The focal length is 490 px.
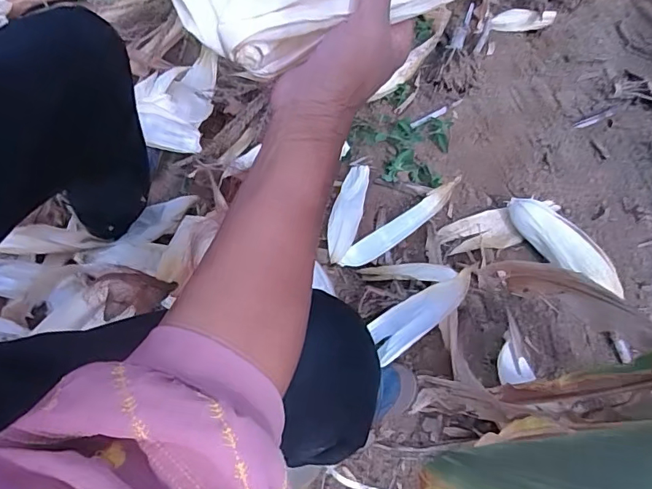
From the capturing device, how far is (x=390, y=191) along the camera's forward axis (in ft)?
2.886

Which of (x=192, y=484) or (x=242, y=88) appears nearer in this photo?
(x=192, y=484)

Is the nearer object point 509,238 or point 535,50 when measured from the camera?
point 509,238

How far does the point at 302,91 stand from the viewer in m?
0.274

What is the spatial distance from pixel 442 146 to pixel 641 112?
0.456 metres

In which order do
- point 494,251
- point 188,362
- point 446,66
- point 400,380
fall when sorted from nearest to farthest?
point 188,362 → point 400,380 → point 494,251 → point 446,66

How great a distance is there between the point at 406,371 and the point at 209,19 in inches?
20.77

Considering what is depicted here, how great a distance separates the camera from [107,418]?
194mm

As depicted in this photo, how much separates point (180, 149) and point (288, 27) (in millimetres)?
669

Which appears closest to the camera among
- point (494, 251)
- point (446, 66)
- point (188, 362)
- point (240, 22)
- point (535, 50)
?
point (188, 362)

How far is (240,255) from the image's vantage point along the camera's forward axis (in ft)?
0.846

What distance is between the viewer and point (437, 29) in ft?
3.502

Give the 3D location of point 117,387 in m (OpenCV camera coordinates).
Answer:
(-0.087, 0.060, 0.205)

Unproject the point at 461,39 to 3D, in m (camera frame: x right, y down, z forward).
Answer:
(0.301, -0.454, 1.080)

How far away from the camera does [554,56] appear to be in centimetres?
108.8

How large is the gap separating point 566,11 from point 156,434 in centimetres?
133.5

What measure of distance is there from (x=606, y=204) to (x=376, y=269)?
44.1 cm

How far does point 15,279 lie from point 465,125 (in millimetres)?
814

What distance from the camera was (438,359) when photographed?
0.722 meters

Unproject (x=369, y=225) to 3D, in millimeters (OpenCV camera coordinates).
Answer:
(76, -33, 854)

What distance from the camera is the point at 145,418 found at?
0.194m

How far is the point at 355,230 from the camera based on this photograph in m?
0.837

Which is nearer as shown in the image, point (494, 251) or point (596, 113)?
point (494, 251)
